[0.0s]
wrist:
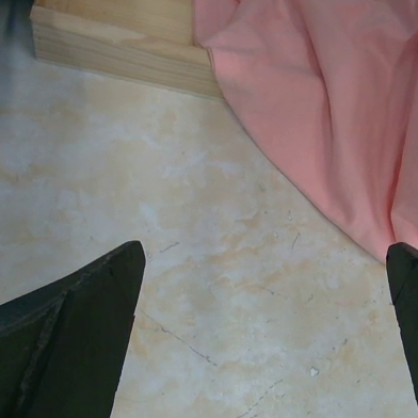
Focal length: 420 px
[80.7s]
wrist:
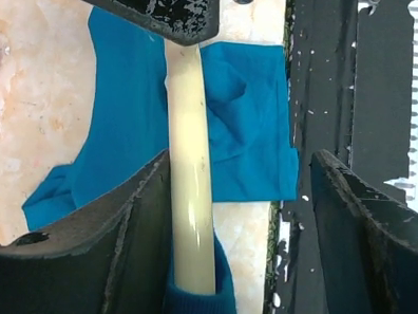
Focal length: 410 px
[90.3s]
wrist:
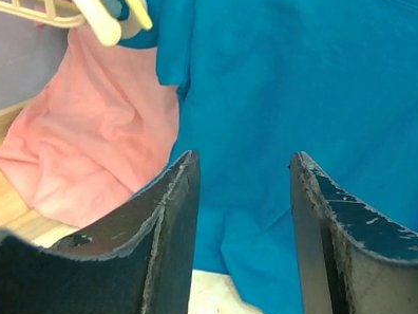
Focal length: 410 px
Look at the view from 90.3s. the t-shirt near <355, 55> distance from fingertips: 0.260 m
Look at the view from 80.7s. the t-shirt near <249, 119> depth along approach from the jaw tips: 0.148 m
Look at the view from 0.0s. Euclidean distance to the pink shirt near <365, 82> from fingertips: 0.313 m
